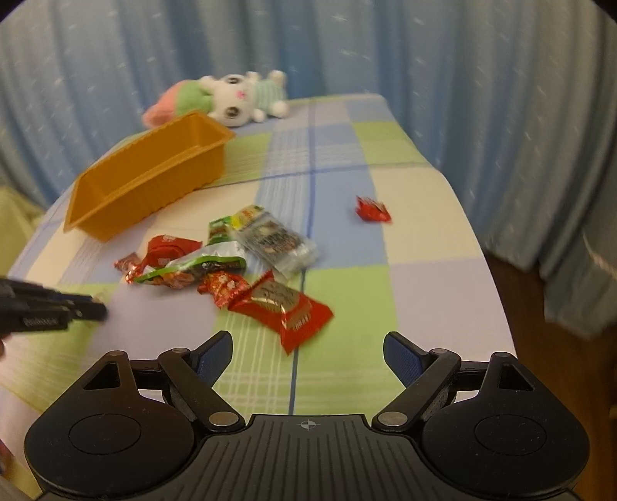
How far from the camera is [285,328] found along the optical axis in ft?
0.645

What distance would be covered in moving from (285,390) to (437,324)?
0.124 metres

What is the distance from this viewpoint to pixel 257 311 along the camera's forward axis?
213 millimetres

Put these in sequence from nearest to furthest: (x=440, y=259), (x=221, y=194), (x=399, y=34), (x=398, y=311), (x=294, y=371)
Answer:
(x=294, y=371)
(x=398, y=311)
(x=440, y=259)
(x=221, y=194)
(x=399, y=34)

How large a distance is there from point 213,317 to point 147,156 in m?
0.394

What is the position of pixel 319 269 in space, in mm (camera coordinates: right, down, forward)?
(11, 3, 261)

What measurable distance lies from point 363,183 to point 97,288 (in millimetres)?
356

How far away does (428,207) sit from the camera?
0.298m

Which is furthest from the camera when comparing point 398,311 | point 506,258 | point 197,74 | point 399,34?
point 506,258

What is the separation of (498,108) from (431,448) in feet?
3.148

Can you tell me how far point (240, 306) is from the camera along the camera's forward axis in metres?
0.214

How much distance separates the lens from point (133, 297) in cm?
26.9

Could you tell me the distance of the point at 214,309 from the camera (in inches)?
9.66

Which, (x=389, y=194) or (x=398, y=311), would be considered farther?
(x=389, y=194)

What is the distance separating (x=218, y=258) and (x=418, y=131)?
820 millimetres

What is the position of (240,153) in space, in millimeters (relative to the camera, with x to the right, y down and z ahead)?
(-113, -191, 454)

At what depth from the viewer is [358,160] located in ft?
1.258

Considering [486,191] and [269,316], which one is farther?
[486,191]

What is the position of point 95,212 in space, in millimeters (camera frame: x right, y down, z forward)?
(-269, -69, 289)

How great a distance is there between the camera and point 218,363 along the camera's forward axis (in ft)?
0.350

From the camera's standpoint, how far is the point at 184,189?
0.378 metres

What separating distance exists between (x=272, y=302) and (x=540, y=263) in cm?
140.6

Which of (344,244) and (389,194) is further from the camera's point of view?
(389,194)
